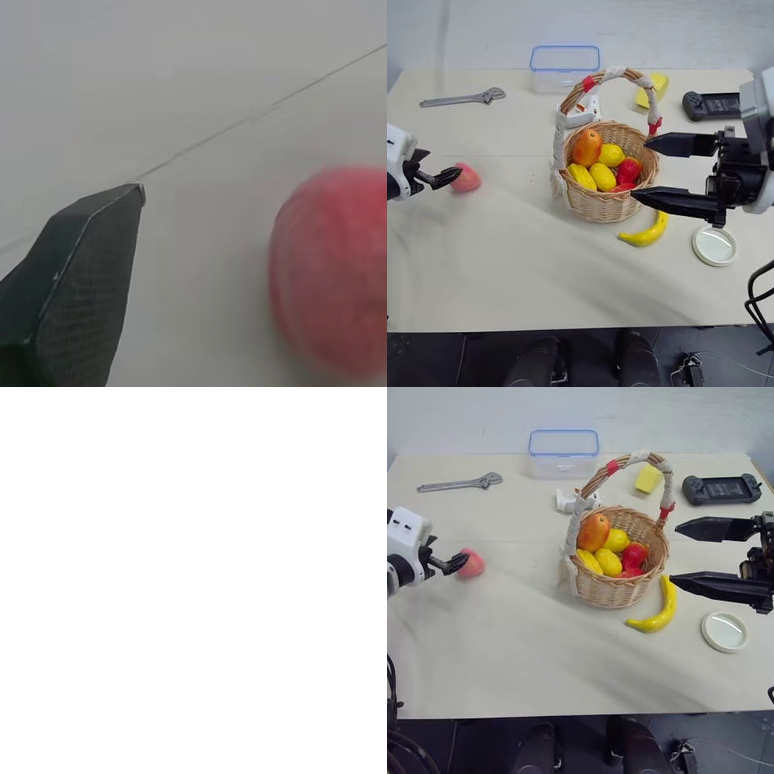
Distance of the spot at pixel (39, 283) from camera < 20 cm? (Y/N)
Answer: Y
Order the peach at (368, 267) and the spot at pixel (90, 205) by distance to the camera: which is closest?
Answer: spot at pixel (90, 205)
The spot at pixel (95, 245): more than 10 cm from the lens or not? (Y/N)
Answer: N
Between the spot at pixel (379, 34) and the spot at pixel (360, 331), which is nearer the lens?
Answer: spot at pixel (360, 331)
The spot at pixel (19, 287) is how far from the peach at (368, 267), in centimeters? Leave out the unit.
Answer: 7.5
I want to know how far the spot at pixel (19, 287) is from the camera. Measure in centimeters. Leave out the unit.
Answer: 6.6
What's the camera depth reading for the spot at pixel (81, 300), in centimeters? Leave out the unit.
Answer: 7.1
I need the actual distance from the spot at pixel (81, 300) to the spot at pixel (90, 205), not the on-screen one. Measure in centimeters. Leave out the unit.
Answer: 1.8
